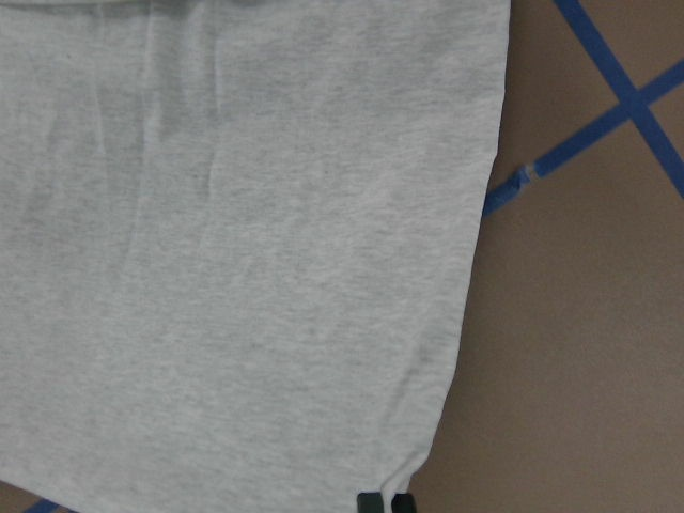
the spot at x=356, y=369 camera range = 250 millimeters
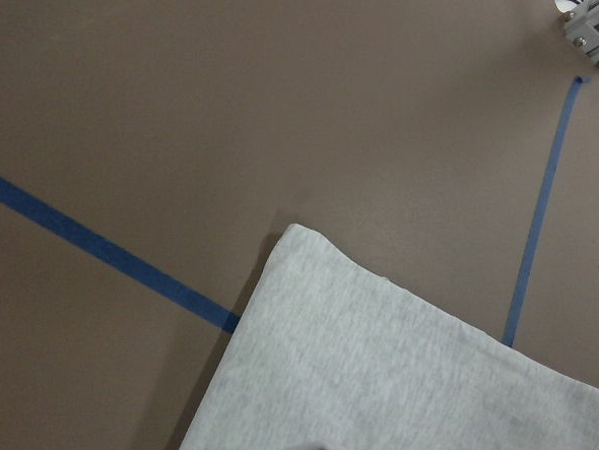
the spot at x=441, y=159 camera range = 338 millimeters
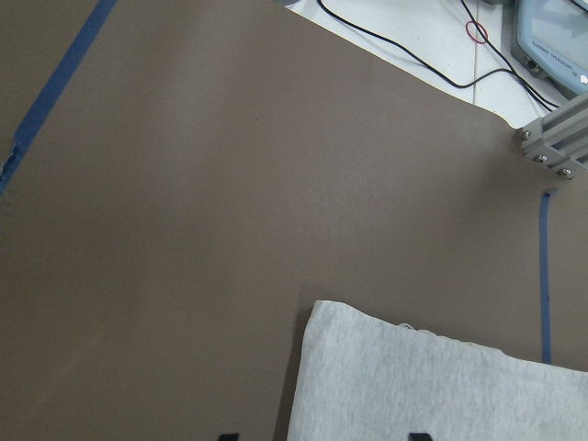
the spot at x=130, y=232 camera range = 246 millimeters
